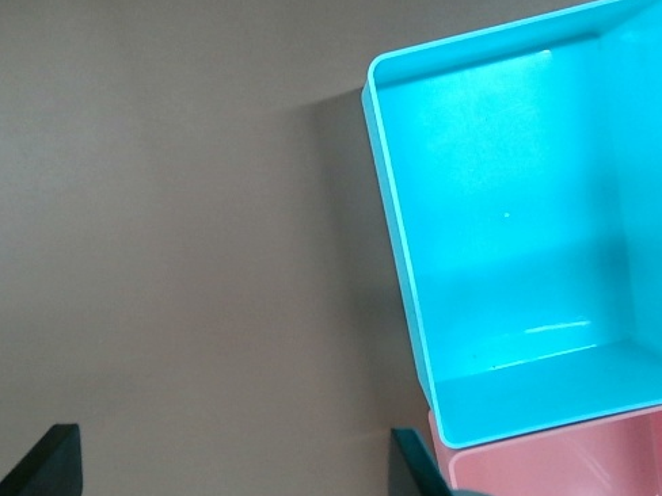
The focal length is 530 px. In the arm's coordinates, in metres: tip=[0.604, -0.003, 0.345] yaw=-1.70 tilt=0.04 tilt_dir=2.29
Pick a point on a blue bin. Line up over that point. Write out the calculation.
Blue bin: pixel (516, 191)
Where the gripper would land: (268, 259)
Offset right in the image ≈ 0.236 m
Offset up in the image ≈ 0.063 m
Image right, in the arm's axes = (cos(yaw), sin(yaw)) = (cos(-1.70), sin(-1.70)) = (-0.129, -0.992)
Image up, in the arm's axes = (-sin(yaw), cos(yaw)) = (0.992, -0.129)
Move = offset right × image right + offset up × image up = 0.236 × (-0.129, -0.992) + 0.063 × (0.992, -0.129) = (0.032, -0.242) m
Goal = tip + move = (0.604, -0.003) + (0.032, -0.242) = (0.636, -0.245) m
Length of the move = √(0.032² + (-0.242)²) = 0.244 m
Lined up already (within 0.02 m)? 0.244 ≥ 0.02, so no
